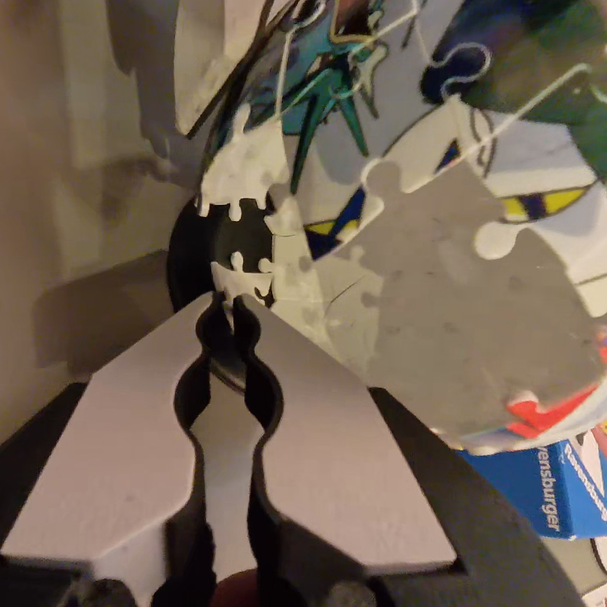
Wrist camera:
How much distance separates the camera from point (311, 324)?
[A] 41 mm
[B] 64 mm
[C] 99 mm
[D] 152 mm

C

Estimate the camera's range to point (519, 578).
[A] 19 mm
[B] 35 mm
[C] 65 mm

C

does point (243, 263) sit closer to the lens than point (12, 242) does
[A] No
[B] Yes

B

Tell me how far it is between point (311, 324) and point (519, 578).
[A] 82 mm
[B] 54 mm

B

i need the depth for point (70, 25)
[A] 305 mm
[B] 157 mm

B

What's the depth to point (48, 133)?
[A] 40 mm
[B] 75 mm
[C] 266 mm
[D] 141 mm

D

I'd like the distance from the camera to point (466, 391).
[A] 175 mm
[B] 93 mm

B

